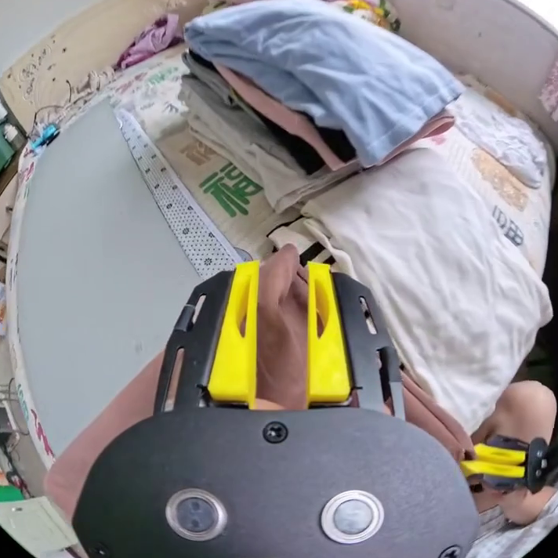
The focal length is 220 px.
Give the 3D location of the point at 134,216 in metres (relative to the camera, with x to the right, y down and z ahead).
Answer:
(-0.264, -0.108, 0.339)

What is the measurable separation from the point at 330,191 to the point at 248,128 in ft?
0.591

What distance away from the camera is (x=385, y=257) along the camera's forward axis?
0.831 feet

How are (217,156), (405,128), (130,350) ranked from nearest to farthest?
(405,128) < (130,350) < (217,156)

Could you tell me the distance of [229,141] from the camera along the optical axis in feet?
1.136

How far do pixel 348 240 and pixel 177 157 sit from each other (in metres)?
0.378

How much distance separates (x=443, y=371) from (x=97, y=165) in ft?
2.718

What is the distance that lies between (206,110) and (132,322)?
412 millimetres

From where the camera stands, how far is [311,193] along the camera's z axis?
0.289 m

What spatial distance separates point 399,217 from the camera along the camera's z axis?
0.866 ft

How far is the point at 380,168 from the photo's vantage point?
284 millimetres

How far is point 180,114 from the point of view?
44.8cm

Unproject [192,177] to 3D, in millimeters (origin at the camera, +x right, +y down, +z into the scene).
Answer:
(-161, -184, 360)

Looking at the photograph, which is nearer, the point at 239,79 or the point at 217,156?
the point at 239,79

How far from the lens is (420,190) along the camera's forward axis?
0.271m

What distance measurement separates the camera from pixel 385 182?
0.912 ft

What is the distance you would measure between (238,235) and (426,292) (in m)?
0.267

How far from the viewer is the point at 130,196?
0.358 m

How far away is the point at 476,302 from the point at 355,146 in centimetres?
26.0

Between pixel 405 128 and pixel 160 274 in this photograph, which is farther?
pixel 160 274

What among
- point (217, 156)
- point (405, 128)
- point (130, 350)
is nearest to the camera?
point (405, 128)

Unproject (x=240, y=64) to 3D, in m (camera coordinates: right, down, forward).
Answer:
(-0.063, -0.335, 0.240)
